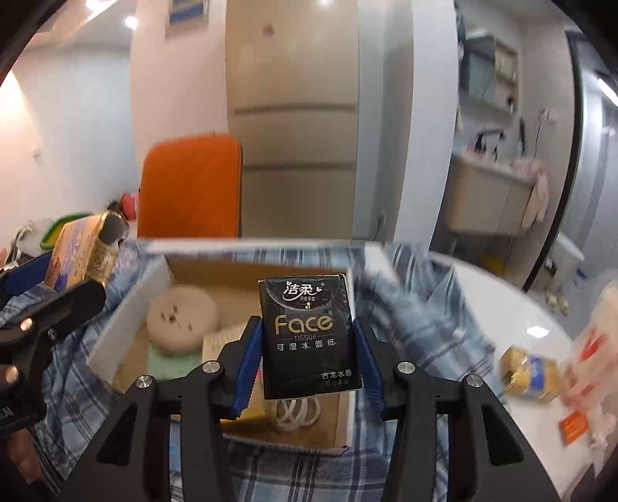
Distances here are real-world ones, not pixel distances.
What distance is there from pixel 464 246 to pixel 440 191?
3.050 ft

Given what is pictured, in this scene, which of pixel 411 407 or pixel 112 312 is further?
pixel 112 312

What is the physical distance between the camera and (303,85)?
0.713m

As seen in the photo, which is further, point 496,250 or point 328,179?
point 496,250

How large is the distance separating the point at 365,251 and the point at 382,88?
130.3cm

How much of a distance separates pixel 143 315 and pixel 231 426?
6.98 inches

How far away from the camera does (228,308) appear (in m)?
0.258

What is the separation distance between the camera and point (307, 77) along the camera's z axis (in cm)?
69.4

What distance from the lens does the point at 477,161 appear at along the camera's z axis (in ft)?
2.946

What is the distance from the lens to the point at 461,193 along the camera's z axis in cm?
103.1

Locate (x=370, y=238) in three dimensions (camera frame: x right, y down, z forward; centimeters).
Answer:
(43.2, -15.2, 161.3)

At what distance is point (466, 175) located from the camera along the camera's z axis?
962mm

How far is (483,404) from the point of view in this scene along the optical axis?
0.162 feet

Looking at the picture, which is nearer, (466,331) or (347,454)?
(347,454)

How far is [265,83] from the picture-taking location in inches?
27.75

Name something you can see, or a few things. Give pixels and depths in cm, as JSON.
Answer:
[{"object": "black tissue pack", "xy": [309, 334], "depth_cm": 11.0}, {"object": "plaid cloth", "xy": [417, 309], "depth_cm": 21.9}]

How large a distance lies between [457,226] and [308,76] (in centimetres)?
106.3

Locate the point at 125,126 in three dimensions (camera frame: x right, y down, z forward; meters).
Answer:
(-2.381, -1.742, 2.016)
